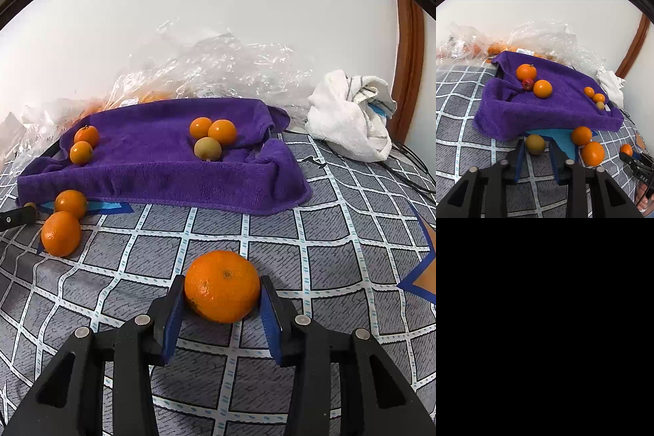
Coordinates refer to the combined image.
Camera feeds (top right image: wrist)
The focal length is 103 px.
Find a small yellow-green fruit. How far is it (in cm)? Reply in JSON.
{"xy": [535, 144], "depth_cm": 11.1}
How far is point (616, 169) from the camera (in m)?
0.140
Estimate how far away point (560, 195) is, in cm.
9.2
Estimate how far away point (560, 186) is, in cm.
10.1
